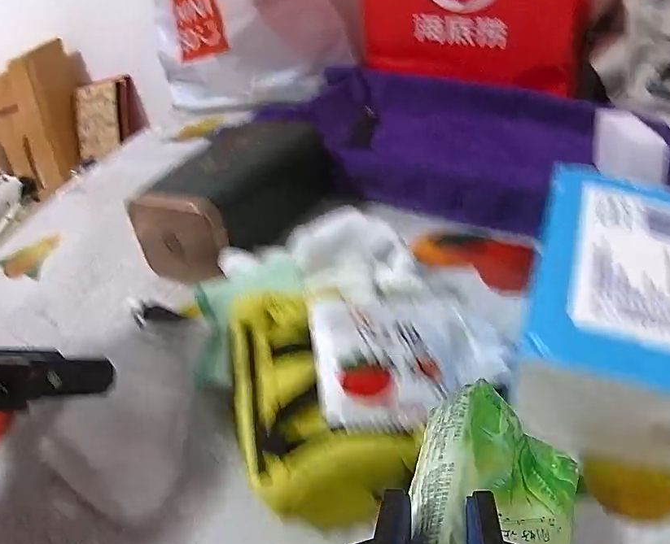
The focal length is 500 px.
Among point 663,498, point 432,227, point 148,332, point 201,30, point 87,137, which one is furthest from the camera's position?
point 87,137

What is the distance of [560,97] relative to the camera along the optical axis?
17.22 inches

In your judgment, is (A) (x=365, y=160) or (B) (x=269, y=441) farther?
(A) (x=365, y=160)

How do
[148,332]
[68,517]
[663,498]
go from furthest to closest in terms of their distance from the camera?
[148,332] > [68,517] > [663,498]

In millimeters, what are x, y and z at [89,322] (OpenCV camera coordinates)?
(-168, 25, 311)

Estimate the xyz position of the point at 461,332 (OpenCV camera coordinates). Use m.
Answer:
(0.059, 0.028, 0.229)

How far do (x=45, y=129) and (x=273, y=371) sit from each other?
38.11 inches

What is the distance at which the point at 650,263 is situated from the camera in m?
0.192

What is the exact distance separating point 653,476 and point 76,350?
32.9 centimetres

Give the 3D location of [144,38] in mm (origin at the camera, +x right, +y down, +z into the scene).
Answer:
(-363, -439, 809)

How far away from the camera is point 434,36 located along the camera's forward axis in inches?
18.97

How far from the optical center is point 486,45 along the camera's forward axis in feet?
1.503

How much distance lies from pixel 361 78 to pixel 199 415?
0.411m

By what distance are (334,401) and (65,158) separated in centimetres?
101.5

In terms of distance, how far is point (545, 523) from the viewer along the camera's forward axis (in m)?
0.129

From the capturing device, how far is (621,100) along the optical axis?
0.427 m

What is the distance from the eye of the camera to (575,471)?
0.478 ft

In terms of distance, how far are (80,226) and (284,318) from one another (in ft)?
1.011

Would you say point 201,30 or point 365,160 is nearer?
point 365,160

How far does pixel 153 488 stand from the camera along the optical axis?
0.675 ft

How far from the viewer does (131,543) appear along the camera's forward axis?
0.607 ft

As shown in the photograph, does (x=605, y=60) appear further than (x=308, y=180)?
Yes

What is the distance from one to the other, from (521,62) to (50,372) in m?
0.468
